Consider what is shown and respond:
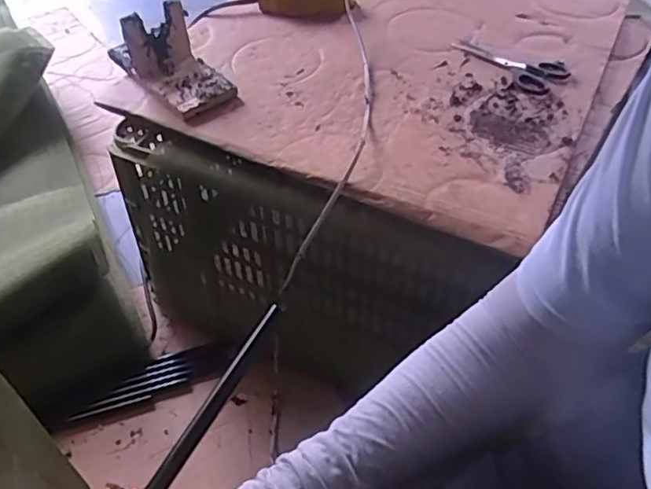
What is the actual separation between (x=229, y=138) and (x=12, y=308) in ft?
1.339

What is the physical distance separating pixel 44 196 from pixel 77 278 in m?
0.249

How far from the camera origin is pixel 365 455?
0.391 meters

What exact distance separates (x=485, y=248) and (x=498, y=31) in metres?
0.390

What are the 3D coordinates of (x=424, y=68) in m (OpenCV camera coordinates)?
(0.126, -0.225, 0.769)

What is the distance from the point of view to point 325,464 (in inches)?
15.18

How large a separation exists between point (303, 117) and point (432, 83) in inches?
6.63

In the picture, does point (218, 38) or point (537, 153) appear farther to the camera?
point (218, 38)

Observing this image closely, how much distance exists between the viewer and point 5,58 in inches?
42.62

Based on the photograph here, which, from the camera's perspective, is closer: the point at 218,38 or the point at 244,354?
the point at 244,354

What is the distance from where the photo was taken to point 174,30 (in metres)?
0.748

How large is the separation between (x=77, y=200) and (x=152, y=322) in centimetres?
27.1

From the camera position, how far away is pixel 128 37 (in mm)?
719

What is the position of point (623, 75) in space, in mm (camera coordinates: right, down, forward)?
(367, -209, 761)

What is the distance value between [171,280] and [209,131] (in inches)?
10.87

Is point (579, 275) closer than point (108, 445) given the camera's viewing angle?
Yes

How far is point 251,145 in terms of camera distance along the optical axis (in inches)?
26.66

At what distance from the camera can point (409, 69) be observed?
0.771 m

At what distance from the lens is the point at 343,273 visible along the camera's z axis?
0.704m

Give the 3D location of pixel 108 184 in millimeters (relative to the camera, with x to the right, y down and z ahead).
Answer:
(-424, -117, 1149)

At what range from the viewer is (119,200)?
3.584 feet

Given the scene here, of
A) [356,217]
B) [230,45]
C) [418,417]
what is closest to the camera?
[418,417]

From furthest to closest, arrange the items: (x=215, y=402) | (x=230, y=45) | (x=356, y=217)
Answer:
(x=230, y=45) → (x=356, y=217) → (x=215, y=402)
